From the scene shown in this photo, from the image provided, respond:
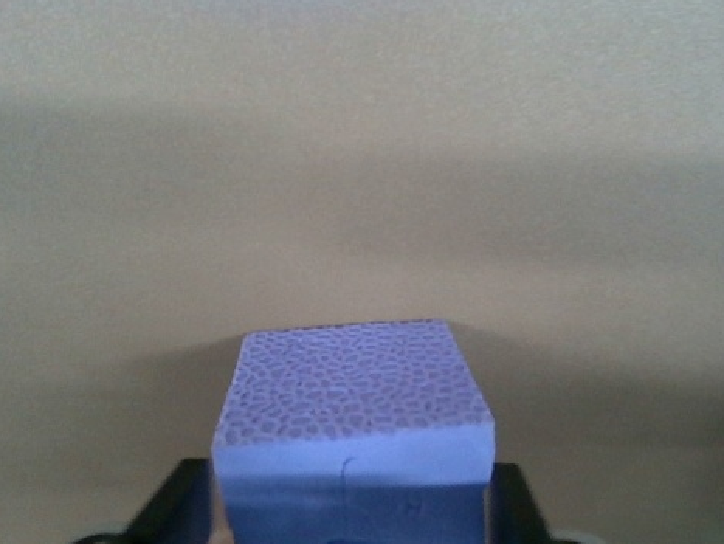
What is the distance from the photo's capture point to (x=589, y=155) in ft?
0.53

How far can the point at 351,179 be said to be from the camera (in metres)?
0.16

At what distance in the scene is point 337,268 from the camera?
0.555 ft

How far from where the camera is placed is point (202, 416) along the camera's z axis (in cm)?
18.3

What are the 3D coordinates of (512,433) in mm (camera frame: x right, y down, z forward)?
(49, 52, 191)

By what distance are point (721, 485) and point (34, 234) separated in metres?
0.23

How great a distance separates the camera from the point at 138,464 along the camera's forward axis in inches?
7.40

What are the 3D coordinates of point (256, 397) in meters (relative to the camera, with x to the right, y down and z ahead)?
(-0.023, 0.028, 0.135)

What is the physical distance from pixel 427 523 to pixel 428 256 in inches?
2.81

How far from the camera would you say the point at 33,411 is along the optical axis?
0.591 ft

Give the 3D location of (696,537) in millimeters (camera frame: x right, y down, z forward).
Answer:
(122, 97, 211)

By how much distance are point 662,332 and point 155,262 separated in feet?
0.50

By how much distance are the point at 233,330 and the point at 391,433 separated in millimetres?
70

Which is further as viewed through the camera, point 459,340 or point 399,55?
point 459,340

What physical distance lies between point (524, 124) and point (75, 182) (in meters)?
0.12

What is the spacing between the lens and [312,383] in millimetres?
140

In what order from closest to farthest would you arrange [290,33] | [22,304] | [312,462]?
[312,462], [290,33], [22,304]

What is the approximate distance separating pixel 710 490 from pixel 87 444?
0.684 ft

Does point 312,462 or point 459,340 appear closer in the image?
point 312,462

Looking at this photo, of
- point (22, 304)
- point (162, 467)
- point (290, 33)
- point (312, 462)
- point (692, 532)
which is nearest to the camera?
point (312, 462)

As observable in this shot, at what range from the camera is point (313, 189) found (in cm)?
16.2

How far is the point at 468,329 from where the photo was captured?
17.8 centimetres

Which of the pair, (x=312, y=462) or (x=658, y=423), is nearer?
(x=312, y=462)
